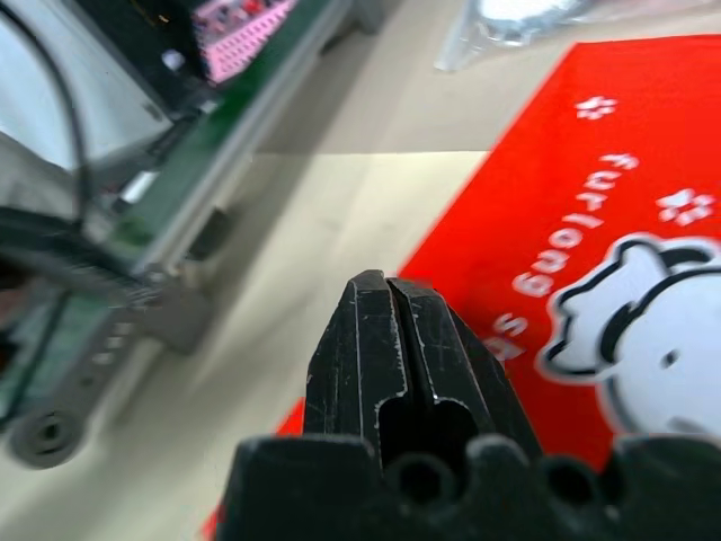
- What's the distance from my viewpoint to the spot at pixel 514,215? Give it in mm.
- 143 millimeters
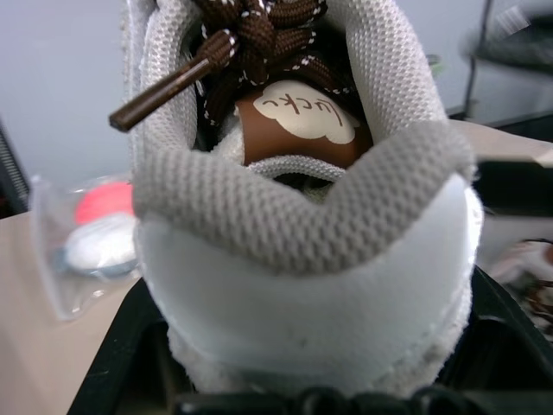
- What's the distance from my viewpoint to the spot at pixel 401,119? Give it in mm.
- 64 millimeters
